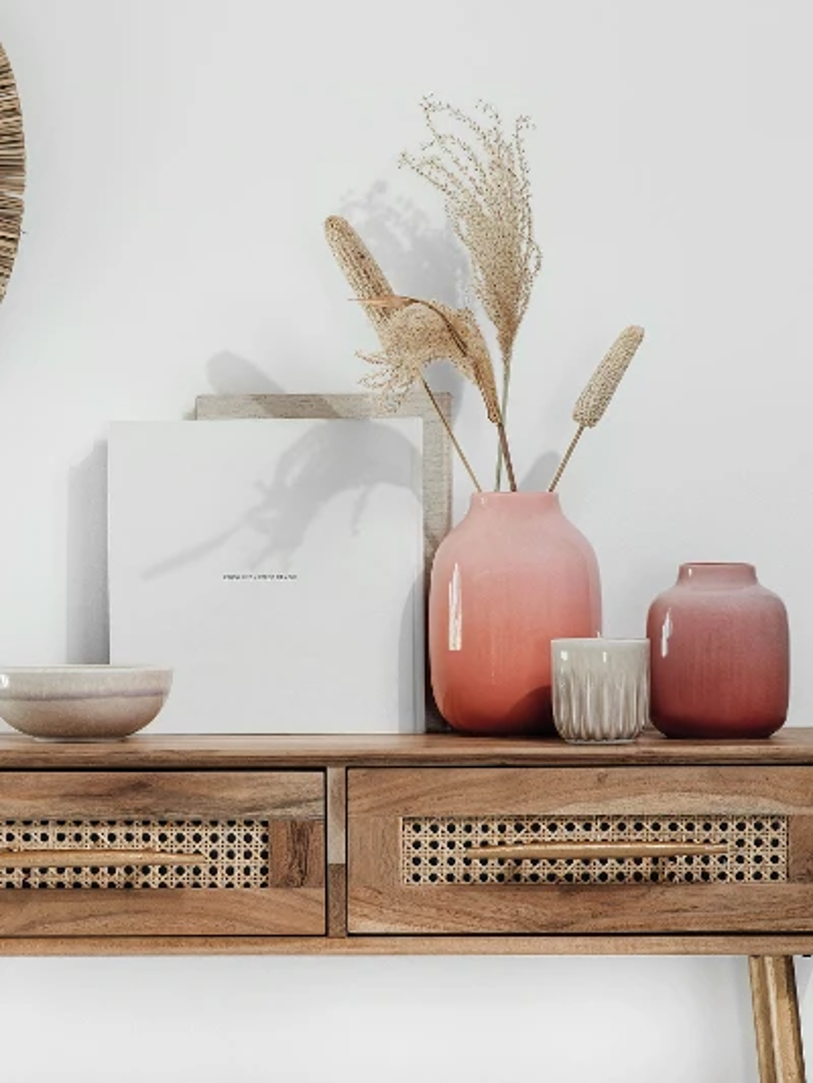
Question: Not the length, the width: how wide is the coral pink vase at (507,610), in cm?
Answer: Looks like 16.1 cm.

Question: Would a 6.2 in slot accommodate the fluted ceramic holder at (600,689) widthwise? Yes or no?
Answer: yes

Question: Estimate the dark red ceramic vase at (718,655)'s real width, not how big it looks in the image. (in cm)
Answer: About 12.1 cm across.

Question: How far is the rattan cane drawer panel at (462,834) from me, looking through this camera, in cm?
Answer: It's about 179.4 cm away.

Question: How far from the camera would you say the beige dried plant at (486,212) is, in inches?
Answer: The depth is 80.2 in.

